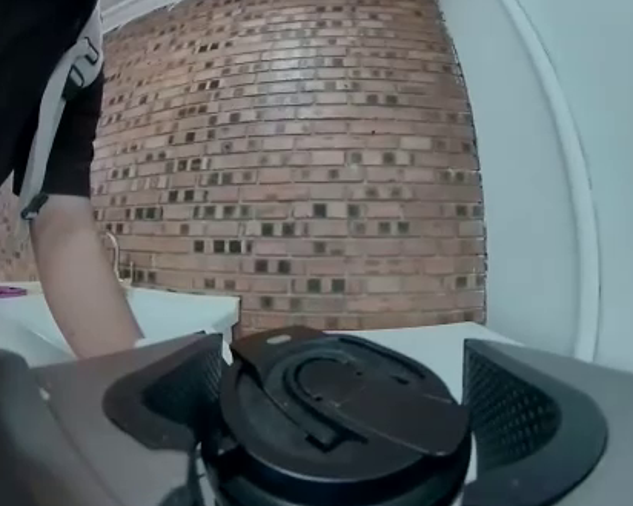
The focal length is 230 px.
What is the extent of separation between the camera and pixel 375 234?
71.6 cm

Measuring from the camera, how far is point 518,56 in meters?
0.358

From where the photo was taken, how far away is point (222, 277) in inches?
30.48

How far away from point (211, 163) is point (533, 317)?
43.95 inches

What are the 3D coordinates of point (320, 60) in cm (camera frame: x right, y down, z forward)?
(-0.2, -74.6, 73.2)

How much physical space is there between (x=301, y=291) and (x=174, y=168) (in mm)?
672

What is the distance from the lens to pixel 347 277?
727mm

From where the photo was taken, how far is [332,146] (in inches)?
28.70

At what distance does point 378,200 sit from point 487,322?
563 mm

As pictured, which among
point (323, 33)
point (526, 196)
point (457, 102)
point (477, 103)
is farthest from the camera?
point (323, 33)

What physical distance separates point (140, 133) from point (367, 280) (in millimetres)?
1125

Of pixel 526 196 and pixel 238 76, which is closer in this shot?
pixel 526 196

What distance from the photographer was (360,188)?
0.720 metres

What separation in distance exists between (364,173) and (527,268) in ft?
1.853

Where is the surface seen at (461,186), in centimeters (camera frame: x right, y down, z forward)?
(49.5, -22.1, 68.0)

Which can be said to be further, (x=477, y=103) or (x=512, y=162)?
(x=477, y=103)

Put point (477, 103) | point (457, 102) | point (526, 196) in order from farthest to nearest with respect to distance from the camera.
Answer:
point (457, 102), point (477, 103), point (526, 196)

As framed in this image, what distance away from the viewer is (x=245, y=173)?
0.764m

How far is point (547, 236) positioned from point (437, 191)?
0.371 meters

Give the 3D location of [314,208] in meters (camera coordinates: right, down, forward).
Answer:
(-0.008, -0.143, 0.737)

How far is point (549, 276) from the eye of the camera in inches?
15.61

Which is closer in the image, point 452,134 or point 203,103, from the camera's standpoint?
point 452,134

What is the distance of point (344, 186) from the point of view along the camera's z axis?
2.381 feet
